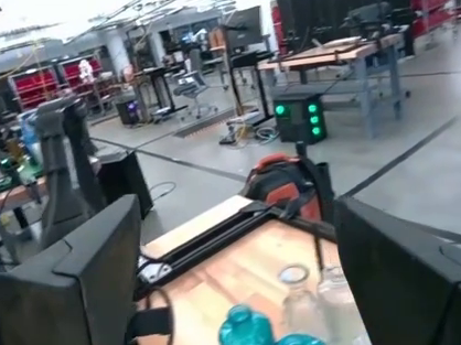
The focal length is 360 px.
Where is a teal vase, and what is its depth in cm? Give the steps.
Location: (246, 338)
Edges: (220, 332), (271, 332)
Size in pixels = 271 − 220 = 51 px
Physical size ≈ 5.9 cm
Depth = focal length × physical size ÷ size in pixels = 360 × 5.9 ÷ 51 = 41.6 cm
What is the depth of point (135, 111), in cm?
572.5
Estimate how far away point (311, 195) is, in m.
1.887
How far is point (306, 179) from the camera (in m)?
1.948
